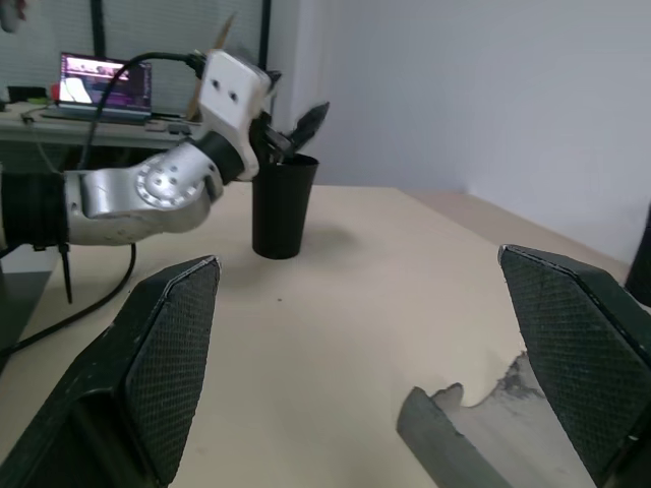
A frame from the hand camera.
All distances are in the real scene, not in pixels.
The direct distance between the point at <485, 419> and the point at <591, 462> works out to 9.1 inches.
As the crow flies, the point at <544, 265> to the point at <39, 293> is 16.3 inches.
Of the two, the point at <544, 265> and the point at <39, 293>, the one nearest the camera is the point at <544, 265>.
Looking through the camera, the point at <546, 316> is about 3.2 inches away.
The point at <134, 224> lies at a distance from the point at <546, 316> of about 12.3 inches.
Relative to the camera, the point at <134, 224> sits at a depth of 12.7 inches.
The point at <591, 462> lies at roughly 2.7 inches from the camera.
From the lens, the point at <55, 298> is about 13.7 inches away.
